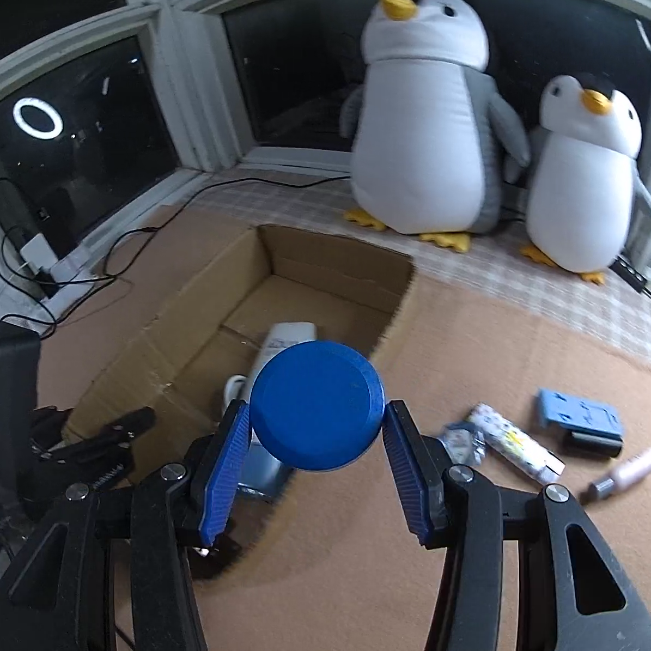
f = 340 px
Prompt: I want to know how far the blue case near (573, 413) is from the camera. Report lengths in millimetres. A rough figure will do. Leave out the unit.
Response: 184

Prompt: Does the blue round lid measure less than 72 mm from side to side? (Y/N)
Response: Y

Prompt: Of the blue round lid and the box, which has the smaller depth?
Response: blue round lid

